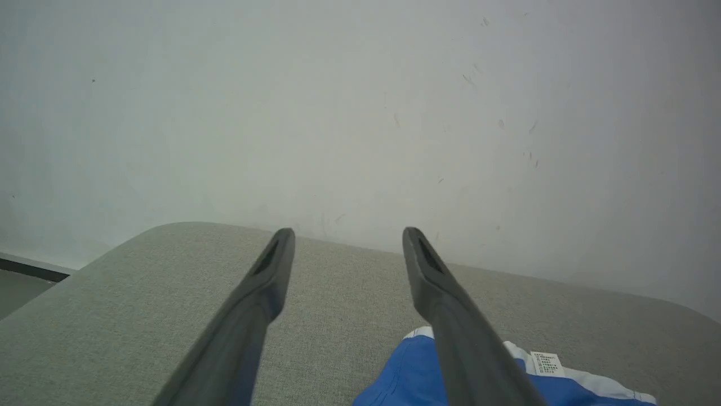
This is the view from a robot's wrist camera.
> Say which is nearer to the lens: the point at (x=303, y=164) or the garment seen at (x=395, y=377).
the garment seen at (x=395, y=377)
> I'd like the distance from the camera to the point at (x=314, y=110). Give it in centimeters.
54.8 cm
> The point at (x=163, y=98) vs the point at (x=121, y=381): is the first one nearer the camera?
no
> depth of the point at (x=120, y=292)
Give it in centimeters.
31.2 cm
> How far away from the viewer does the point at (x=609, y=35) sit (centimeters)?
46.2 cm
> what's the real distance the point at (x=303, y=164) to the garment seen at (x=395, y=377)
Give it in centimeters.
44.0 cm
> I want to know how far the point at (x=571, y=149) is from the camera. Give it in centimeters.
53.4 cm
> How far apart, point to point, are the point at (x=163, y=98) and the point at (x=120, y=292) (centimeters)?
41.7 cm
